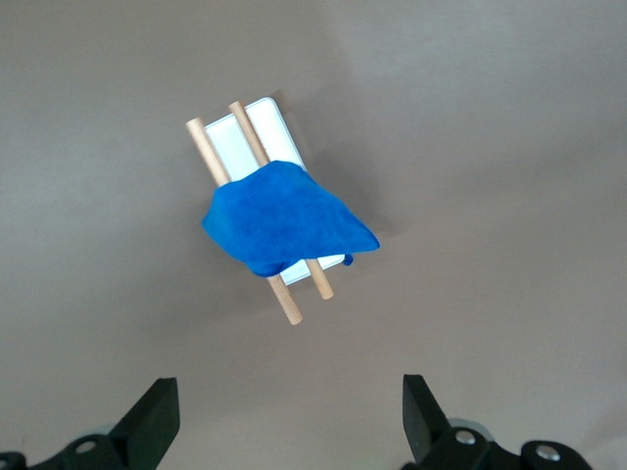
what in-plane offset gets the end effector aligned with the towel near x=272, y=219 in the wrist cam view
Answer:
Jog 35mm left and 62mm up.
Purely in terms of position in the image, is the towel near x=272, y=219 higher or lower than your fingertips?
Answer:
The towel near x=272, y=219 is higher in the image.
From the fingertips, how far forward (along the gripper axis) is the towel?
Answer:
That'd be 230mm.
